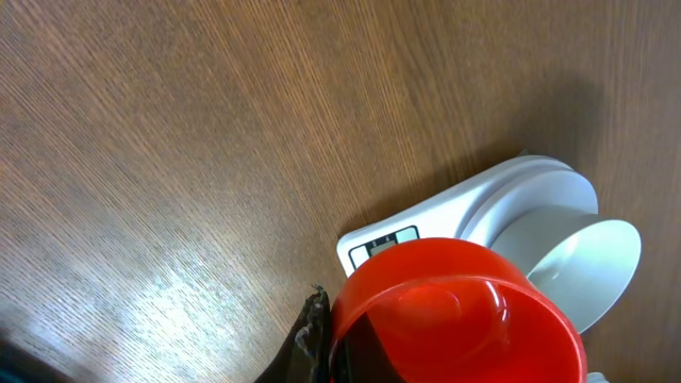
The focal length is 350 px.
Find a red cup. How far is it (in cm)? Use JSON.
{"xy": [469, 326], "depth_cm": 10.2}
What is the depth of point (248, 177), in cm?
22.6
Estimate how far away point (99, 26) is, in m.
0.168
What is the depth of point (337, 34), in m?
0.206
